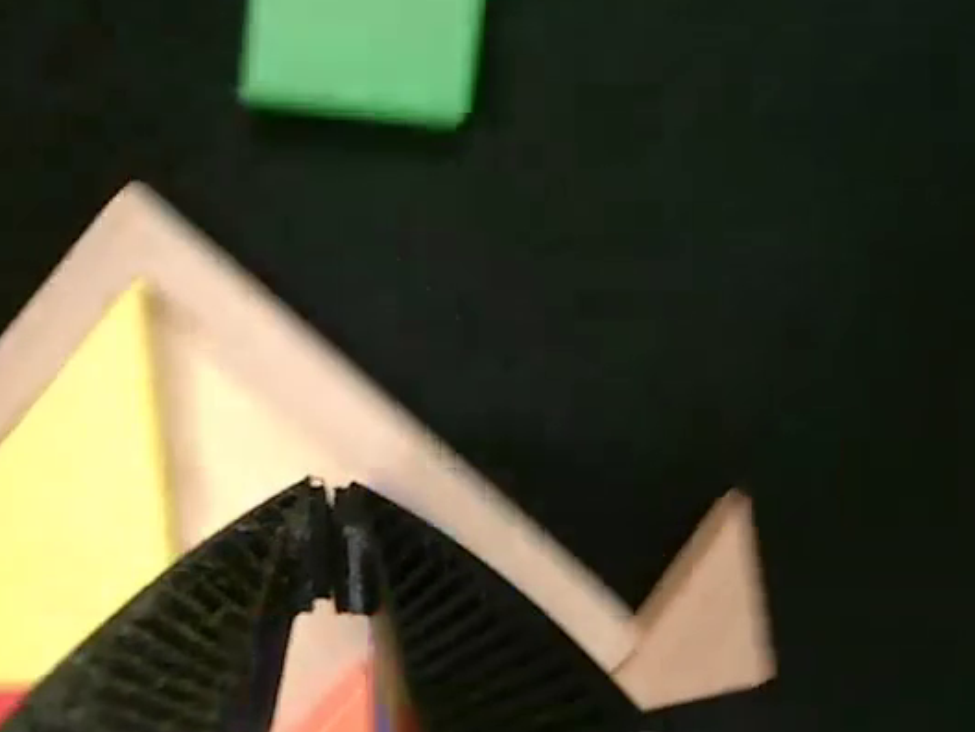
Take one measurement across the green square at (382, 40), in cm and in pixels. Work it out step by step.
True size ≈ 3.8 cm
Edge pixels: (243, 27), (481, 50)
Size in the image = √((481 − 243)² + (50 − 27)²) = 239 px
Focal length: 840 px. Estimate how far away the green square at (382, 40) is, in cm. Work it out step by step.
Depth = focal length × true size / size in the image = 840 × 3.8 / 239 = 13.4 cm
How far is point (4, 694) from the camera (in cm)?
15.2
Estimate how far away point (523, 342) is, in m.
0.149
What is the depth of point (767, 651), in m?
0.163
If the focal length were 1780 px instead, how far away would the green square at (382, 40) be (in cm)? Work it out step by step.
Depth = focal length × true size / size in the image = 1780 × 3.8 / 239 = 28.3 cm
